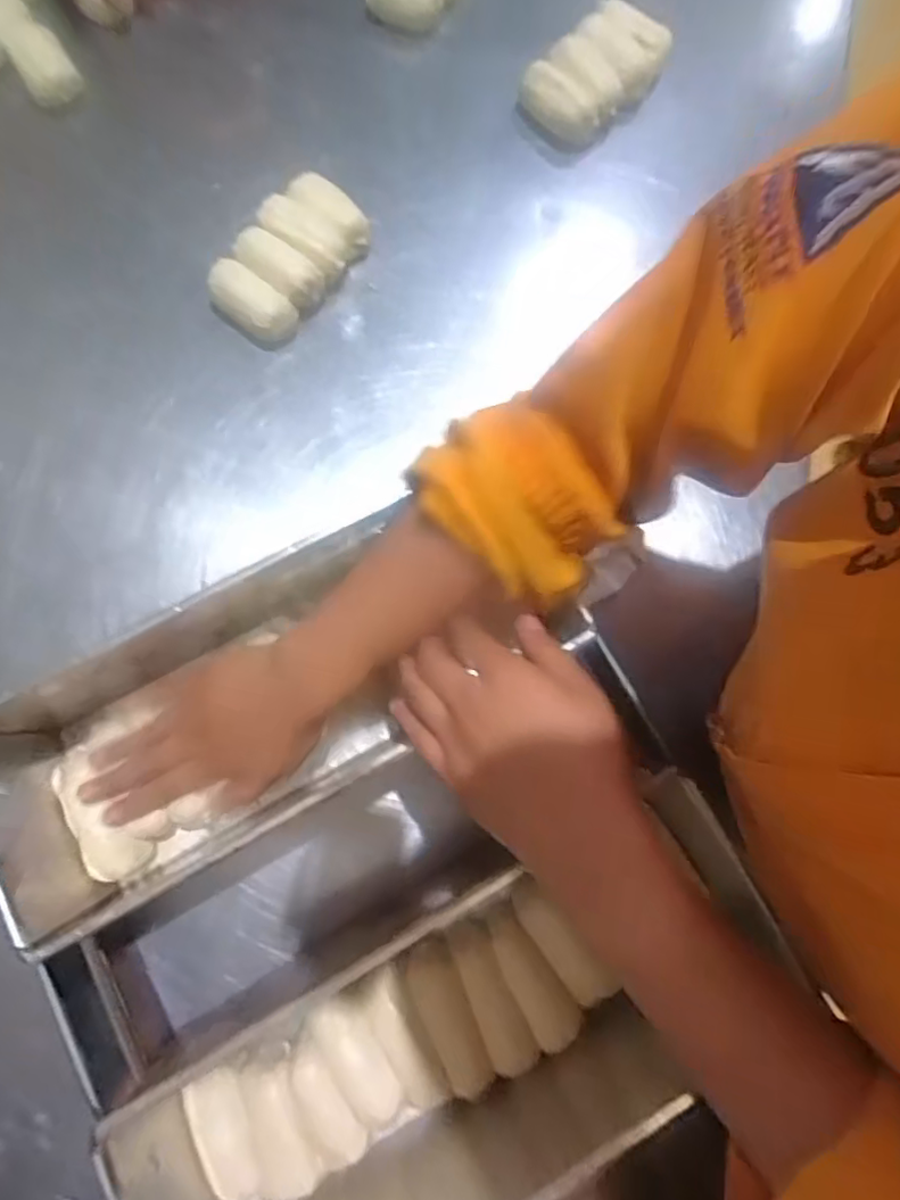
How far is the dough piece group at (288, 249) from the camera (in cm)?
57.3
